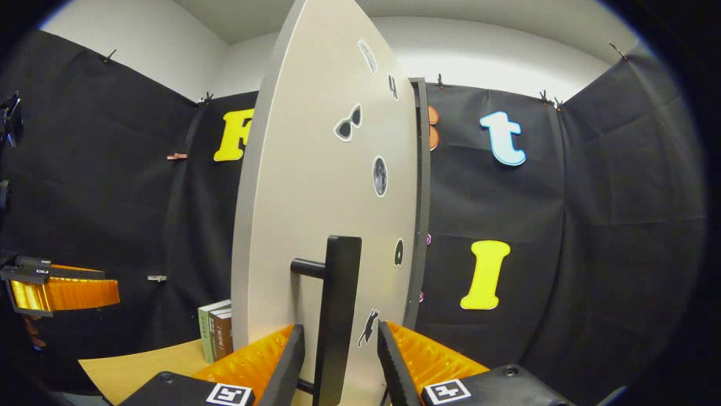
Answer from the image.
**Quick check: how far is the door handle near (336, 323) from the point at (216, 166)? [inches] Round it.**
about 43 inches

**Would you say the door handle near (336, 323) lies more than 7 inches from where the camera is? Yes or no?**
no

**Say the depth of the point at (488, 320). [inches] Round it.**
about 32 inches

**How far away from the viewer does the point at (273, 334) sit? [inches] Round it.**
about 5 inches

**Estimate the distance between the camera and the point at (245, 78). [inches] Round it.**
about 53 inches

**In this image, is the point at (275, 202) over 2.9 inches away from the camera? Yes or no?**
yes

**Can you tell if the point at (216, 166) is more than 51 inches away from the camera? Yes or no?**
no

